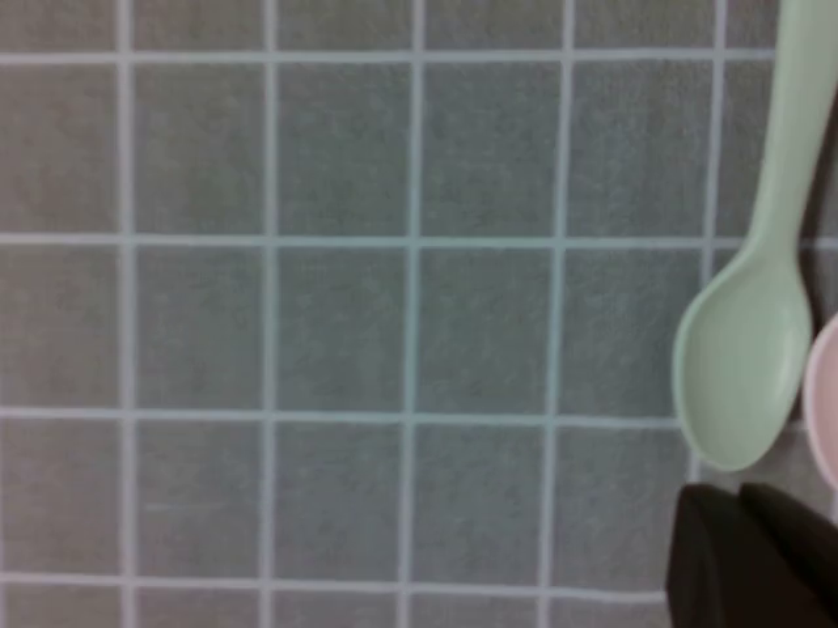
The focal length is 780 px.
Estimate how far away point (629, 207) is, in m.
0.233
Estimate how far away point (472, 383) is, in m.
0.240
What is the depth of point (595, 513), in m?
0.246
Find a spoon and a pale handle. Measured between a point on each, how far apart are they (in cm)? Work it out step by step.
Spoon: pixel (743, 336), depth ≈ 22.5 cm
Pale handle: pixel (807, 38), depth ≈ 21.8 cm
Gap in the image plane ≈ 8.4 cm
Depth gap = 22.5 - 21.8 = 0.7 cm
Distance = √(gap in the image plane² + depth gap²) = √(8.4² + 0.7²) = 8.4 cm
